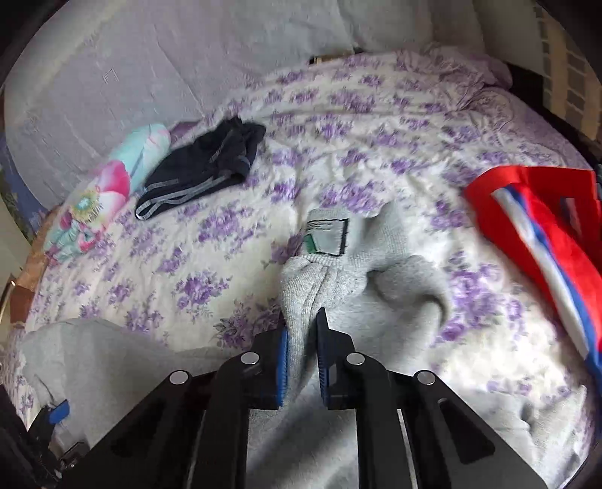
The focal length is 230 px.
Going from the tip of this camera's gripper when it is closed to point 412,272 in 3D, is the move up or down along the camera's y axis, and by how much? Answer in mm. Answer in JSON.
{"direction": "up", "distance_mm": 26}

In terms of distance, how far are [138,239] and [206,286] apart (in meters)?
0.223

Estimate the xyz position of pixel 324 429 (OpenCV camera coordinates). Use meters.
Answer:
(0.012, 0.094, 0.100)

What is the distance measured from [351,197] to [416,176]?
8.9cm

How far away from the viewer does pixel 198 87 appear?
0.483 m

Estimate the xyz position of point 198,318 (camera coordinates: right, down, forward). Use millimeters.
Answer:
(-93, 56, 187)

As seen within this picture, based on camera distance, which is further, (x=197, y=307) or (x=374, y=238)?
(x=197, y=307)

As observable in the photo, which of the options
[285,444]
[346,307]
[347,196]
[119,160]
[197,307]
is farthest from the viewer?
[119,160]

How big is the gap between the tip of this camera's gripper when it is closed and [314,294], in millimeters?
16

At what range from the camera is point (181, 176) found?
360mm

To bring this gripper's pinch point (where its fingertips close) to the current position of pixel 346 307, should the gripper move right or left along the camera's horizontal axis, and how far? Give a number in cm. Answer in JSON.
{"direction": "right", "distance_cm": 2.8}

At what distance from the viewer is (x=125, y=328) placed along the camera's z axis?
207 mm

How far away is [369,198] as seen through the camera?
23.9 cm

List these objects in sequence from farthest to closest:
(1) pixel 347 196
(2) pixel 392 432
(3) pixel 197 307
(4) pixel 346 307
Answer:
(1) pixel 347 196 > (3) pixel 197 307 > (4) pixel 346 307 > (2) pixel 392 432

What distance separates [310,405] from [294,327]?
4.9 cm

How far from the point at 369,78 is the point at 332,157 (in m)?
0.293

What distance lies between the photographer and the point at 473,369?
10.9 centimetres

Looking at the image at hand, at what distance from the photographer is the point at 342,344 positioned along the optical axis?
9.1 centimetres

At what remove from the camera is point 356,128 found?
1.149ft

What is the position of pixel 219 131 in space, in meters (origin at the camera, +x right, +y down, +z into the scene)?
(-0.155, -0.232, 0.369)

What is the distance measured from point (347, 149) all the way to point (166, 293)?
12.20 inches

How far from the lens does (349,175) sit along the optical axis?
27.2cm

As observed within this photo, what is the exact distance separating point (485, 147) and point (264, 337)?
0.409 metres

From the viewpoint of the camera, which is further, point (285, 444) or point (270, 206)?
point (270, 206)

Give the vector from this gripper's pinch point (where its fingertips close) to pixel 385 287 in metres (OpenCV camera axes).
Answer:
(0.053, -0.016, 0.017)

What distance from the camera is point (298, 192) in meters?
0.278

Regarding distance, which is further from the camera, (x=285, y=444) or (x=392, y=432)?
(x=285, y=444)
